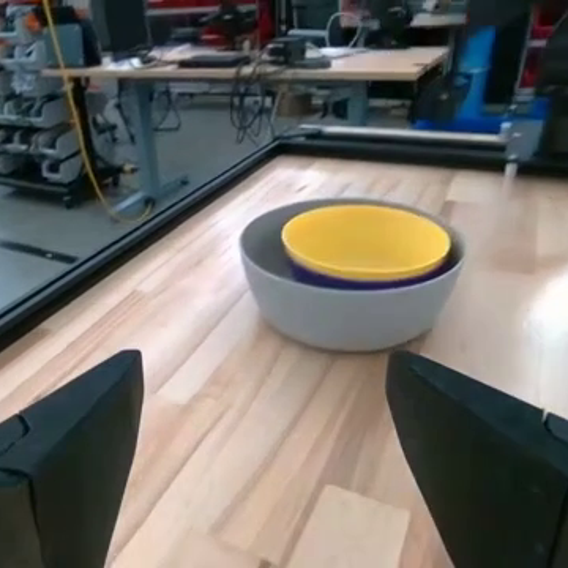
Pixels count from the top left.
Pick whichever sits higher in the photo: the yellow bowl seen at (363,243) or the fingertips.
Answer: In the photo, the yellow bowl seen at (363,243) appears higher than the fingertips.
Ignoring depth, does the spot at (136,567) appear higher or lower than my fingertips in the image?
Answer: The spot at (136,567) is lower in the image.
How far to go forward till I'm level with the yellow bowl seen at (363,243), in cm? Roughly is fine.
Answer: Looking down the gripper's axis, the fingertips are behind the yellow bowl seen at (363,243) by 29 cm.
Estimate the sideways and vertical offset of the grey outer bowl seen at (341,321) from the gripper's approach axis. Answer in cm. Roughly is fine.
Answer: To line the gripper up with the grey outer bowl seen at (341,321) in its own frame, it should move 7 cm to the right and 8 cm down.
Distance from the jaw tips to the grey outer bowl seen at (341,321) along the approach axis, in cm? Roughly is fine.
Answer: Only counting the approach direction, the grey outer bowl seen at (341,321) is forward of the fingertip plane by 21 cm.
